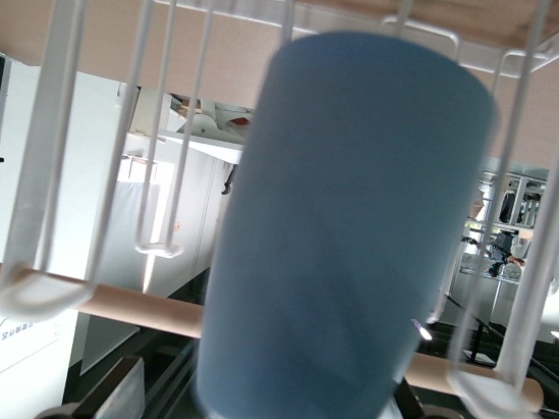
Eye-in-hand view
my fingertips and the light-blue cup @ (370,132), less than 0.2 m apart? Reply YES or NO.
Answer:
YES
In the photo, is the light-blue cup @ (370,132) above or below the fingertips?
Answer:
above
